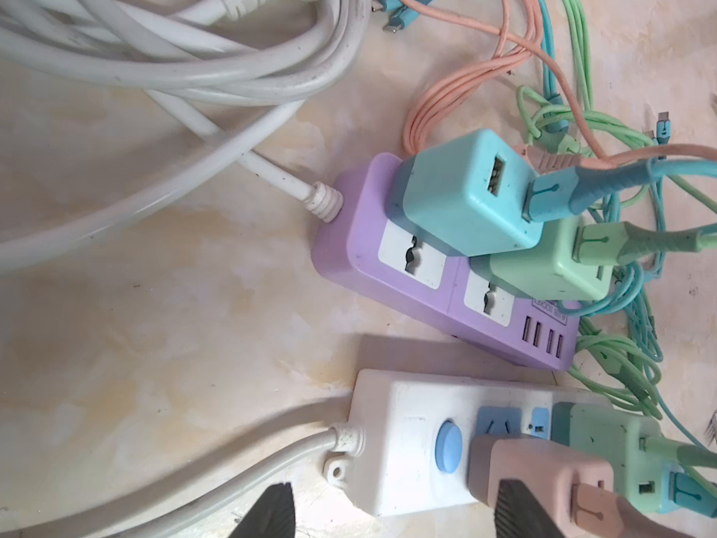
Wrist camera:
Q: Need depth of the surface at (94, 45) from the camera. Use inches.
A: Around 4.7in.
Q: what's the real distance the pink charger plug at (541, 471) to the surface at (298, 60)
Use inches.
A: Around 6.6in.
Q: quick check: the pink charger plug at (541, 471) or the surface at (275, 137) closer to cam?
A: The pink charger plug at (541, 471).
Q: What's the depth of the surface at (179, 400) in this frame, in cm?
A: Around 14.4cm.
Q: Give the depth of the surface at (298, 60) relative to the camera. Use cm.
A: Around 14.0cm.
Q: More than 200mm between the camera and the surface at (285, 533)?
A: No.
